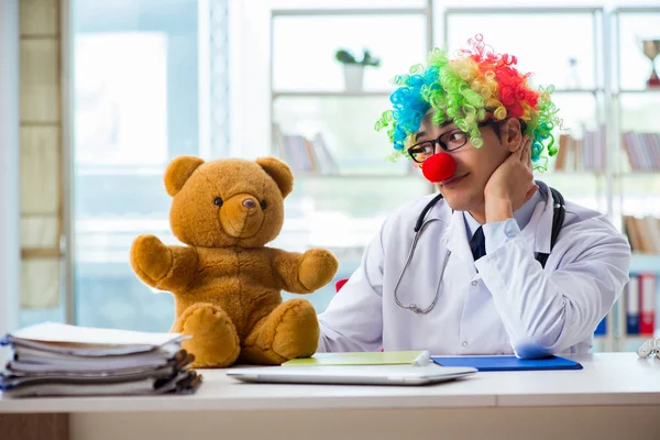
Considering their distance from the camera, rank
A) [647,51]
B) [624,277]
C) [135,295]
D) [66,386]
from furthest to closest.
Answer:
1. [135,295]
2. [647,51]
3. [624,277]
4. [66,386]

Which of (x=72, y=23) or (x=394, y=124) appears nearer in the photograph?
(x=394, y=124)

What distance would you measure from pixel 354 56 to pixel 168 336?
122 inches

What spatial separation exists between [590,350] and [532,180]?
42cm

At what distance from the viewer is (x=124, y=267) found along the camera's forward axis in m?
4.64

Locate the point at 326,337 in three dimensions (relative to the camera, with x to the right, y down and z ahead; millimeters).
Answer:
(-9, 259, 1793)

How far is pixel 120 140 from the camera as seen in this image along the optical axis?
15.0 ft

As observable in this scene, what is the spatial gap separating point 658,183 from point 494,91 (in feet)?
8.86

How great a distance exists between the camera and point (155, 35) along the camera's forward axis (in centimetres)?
466

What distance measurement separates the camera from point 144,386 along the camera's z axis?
1.10 meters

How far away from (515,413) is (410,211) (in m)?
0.91

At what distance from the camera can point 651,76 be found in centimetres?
404

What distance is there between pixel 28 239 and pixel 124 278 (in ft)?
2.05

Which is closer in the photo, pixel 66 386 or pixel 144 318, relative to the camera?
pixel 66 386

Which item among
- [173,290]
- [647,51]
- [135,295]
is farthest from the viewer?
[135,295]

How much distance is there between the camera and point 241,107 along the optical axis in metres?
4.57

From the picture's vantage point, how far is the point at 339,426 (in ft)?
4.06

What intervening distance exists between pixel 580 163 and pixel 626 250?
2.35m

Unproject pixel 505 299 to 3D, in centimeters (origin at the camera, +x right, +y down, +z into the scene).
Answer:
(35, 16, 163)

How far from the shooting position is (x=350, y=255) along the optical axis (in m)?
4.03

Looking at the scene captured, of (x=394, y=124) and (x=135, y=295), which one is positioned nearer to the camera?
(x=394, y=124)

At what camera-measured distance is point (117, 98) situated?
457 centimetres

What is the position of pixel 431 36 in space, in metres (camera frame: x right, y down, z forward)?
(0.51, -0.93, 4.11)
